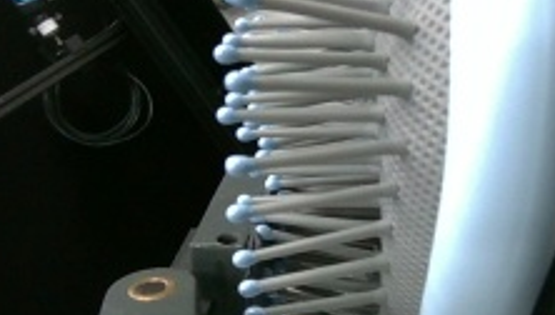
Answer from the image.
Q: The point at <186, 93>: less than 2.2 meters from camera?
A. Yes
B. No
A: A
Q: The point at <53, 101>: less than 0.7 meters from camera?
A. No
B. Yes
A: A
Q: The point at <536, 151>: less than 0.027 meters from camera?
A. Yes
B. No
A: B
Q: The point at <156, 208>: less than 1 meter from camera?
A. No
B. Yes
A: A
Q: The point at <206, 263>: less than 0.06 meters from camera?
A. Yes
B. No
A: B
